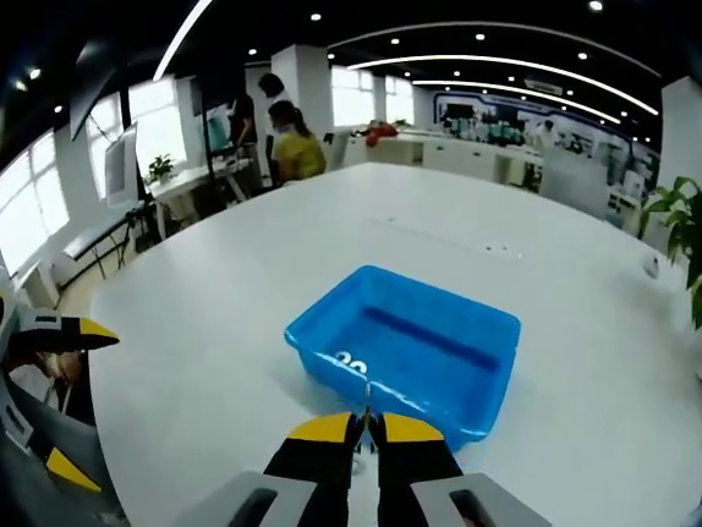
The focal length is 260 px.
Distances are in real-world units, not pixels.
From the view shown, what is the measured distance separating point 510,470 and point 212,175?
6.428 ft

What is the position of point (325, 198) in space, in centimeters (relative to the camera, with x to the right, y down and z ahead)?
(-6.7, -17.1, 66.6)

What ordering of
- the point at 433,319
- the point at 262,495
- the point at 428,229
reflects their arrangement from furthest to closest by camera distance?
the point at 428,229, the point at 433,319, the point at 262,495

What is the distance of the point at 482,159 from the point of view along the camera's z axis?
212.2 cm

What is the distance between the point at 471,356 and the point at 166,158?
3.37 meters

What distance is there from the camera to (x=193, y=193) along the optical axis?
228.5 cm

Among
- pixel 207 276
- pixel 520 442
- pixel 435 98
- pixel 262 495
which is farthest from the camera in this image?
pixel 435 98

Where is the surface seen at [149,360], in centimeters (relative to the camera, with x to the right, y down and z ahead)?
(-25.0, 11.0, 23.0)

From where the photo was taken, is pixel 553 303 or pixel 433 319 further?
pixel 553 303

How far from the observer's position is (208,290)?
0.34 m

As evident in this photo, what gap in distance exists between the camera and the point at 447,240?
42.5 centimetres

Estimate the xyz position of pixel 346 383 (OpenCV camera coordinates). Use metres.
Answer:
(-0.004, 0.088, 0.176)

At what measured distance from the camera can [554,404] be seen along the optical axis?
0.15m

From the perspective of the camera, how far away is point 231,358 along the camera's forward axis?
23.6cm

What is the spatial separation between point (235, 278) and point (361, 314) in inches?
8.44

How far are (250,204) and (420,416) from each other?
710mm

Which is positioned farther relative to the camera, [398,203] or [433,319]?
[398,203]

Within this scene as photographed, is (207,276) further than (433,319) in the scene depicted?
Yes

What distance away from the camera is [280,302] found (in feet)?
1.02

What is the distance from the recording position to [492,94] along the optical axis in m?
4.34

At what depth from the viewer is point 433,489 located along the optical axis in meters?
0.04

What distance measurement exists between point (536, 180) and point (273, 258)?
5025mm

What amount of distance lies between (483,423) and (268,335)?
22.4 centimetres
